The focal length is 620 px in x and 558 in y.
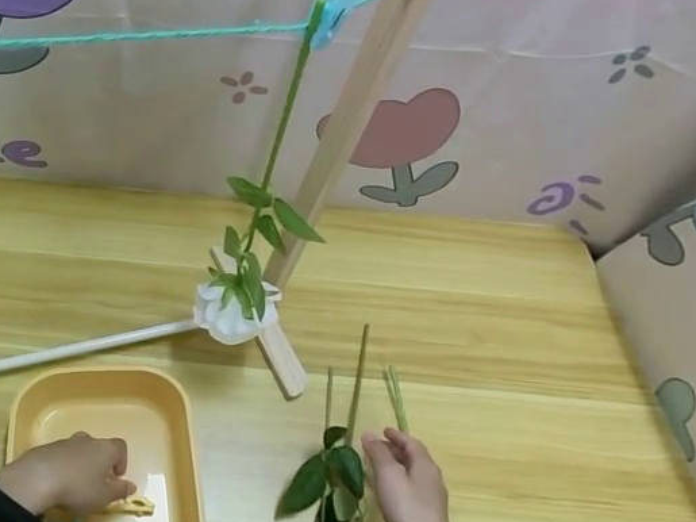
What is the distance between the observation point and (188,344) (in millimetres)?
668

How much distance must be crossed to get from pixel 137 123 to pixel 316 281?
29.8 centimetres

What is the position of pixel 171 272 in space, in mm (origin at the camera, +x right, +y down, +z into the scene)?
(-206, 17, 724)

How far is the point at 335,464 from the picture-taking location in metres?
0.624

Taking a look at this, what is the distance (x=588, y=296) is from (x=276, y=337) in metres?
0.410

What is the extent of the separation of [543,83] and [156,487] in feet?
1.931

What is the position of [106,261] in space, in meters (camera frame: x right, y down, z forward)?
(-0.280, 0.002, 0.699)

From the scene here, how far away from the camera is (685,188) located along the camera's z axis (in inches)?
32.95

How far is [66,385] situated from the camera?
54.2 centimetres

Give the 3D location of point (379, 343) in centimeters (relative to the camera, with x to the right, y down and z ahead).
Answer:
(3.1, 10.1, 73.6)

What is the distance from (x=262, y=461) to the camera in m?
0.612

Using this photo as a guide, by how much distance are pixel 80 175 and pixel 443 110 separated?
1.432ft

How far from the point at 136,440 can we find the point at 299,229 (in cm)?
28.8

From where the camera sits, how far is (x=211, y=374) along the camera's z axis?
25.52 inches

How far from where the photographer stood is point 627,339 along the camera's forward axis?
2.749ft

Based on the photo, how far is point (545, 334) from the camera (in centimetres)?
81.8

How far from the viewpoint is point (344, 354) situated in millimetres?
722

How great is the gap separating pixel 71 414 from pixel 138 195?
1.154ft
